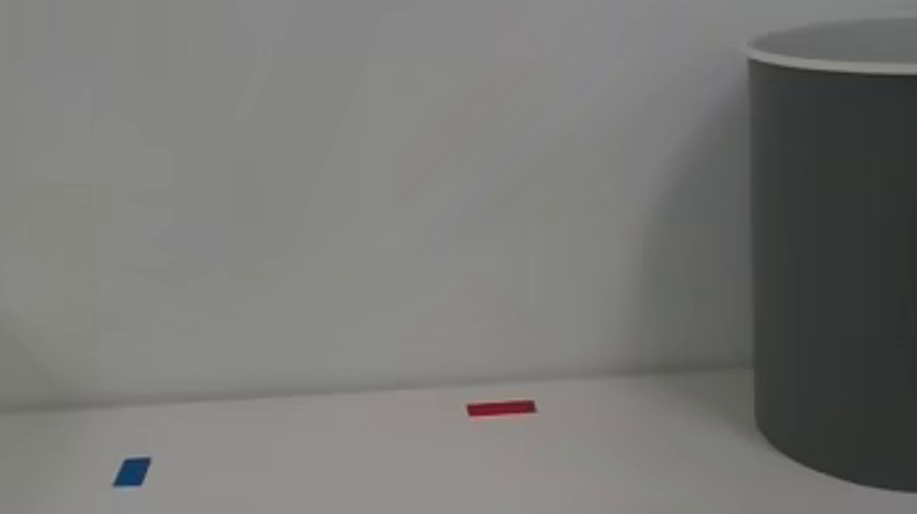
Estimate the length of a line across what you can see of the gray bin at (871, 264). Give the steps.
Real size ≈ 27.8 cm
Edge pixels: (860, 24), (860, 484)
Size in pixels = 484 - 24 = 460 px
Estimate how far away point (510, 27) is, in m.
0.625
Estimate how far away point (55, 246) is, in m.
0.700
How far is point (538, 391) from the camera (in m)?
0.719
